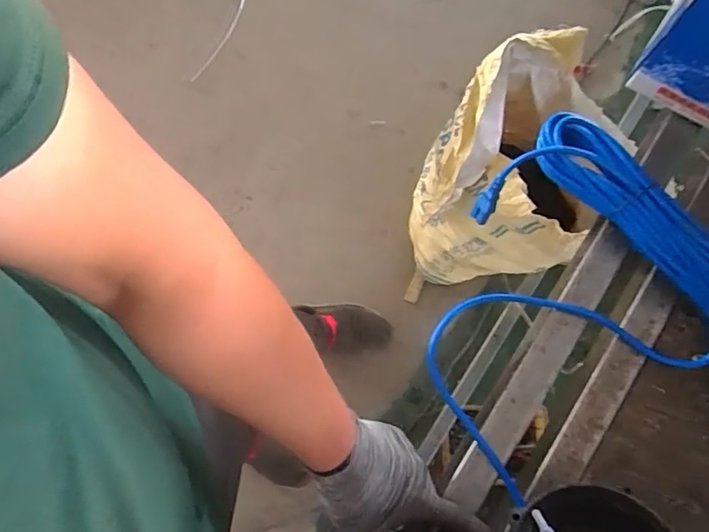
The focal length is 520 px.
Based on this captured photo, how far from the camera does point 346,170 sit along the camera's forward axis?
1.533 m

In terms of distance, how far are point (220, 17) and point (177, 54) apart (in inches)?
7.18

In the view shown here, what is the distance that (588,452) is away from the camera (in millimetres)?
506

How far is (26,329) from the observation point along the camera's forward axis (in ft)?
0.596

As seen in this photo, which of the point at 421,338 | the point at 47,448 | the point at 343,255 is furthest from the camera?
the point at 343,255

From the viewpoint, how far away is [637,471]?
1.639 ft

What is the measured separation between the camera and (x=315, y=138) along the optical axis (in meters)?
1.549

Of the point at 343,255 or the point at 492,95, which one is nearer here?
the point at 492,95

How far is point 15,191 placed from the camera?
19.9 cm

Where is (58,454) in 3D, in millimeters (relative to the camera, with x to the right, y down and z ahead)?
(-114, 72, 199)

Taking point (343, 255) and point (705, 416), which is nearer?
point (705, 416)

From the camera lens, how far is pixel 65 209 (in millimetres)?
223

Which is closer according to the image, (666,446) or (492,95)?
(666,446)

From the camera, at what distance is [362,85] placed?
1.557 meters

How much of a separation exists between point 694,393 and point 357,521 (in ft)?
1.168

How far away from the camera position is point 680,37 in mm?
506

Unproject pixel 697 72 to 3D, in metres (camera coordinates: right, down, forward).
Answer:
(0.345, -0.195, 0.519)

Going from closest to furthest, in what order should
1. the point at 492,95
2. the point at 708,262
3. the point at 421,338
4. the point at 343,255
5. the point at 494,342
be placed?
the point at 708,262 < the point at 492,95 < the point at 494,342 < the point at 421,338 < the point at 343,255

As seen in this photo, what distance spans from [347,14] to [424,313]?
100.9 cm

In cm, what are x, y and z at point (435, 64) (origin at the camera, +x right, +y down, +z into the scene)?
(23.8, -59.5, 152.3)

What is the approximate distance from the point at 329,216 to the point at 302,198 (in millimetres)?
106

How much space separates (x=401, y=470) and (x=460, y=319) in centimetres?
89.4

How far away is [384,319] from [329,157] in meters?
0.545
